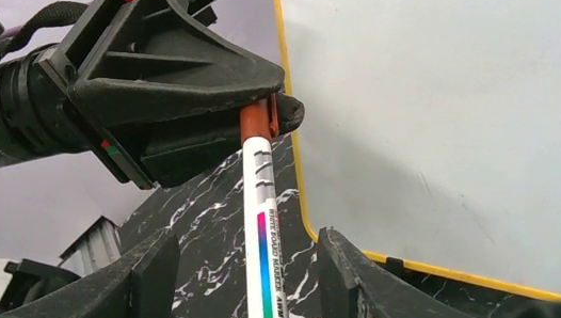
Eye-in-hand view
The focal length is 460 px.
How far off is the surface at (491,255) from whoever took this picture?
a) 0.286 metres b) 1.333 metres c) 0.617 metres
a
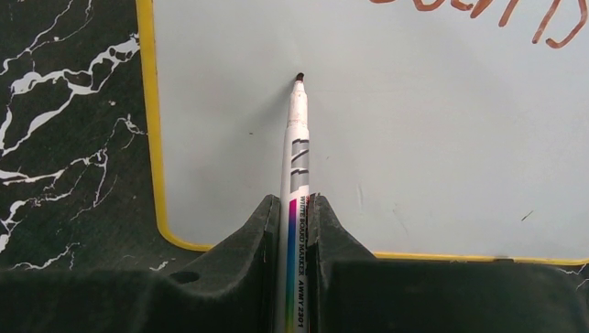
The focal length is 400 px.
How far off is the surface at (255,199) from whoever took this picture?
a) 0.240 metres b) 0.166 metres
a
